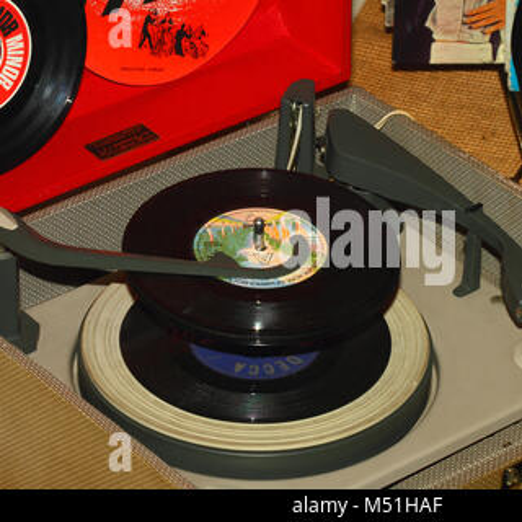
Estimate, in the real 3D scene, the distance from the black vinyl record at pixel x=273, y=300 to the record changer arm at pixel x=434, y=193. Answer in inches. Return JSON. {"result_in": 6.4}
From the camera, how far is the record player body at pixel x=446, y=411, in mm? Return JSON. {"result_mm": 1293}
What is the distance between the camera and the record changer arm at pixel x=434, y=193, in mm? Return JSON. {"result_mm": 1360}
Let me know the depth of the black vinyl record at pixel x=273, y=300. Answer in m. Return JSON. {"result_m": 1.256}
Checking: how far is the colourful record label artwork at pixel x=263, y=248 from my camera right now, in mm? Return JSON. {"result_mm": 1309}
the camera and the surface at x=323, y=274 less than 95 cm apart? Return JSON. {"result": false}
